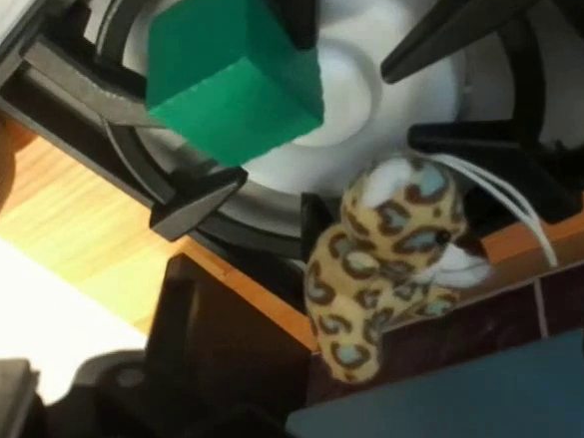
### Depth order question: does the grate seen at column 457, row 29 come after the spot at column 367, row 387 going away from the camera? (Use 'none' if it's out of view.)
No.

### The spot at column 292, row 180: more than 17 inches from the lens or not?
No.

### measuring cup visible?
No.

